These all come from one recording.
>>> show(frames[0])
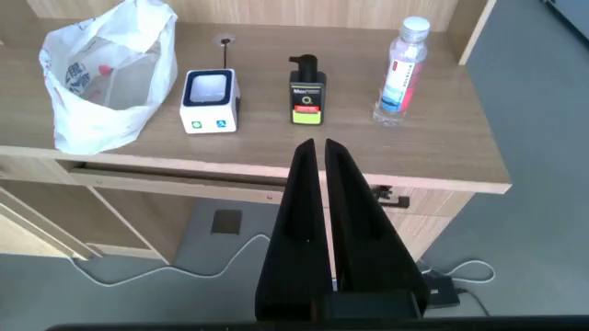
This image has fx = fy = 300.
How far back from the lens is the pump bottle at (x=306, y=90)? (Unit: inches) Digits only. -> 20
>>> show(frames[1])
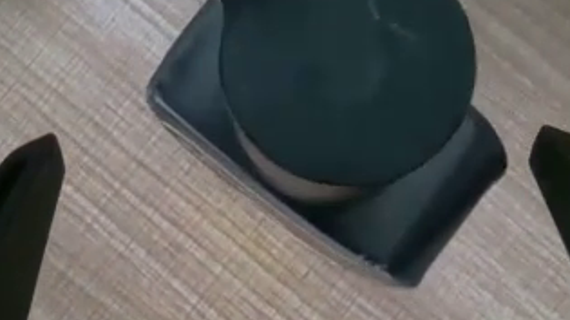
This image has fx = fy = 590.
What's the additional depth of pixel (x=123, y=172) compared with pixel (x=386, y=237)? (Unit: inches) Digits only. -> 4
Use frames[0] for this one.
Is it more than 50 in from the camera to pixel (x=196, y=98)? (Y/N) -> N
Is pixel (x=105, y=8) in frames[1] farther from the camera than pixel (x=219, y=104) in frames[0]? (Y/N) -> N
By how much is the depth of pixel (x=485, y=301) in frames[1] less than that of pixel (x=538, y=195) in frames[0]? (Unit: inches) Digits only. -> 44
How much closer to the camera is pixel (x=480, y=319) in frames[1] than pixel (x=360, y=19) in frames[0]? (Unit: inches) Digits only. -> 19
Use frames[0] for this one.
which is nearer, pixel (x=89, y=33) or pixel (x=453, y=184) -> pixel (x=453, y=184)
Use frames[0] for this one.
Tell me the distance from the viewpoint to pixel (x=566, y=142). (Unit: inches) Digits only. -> 58
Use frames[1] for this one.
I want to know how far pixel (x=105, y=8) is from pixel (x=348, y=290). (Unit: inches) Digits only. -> 5
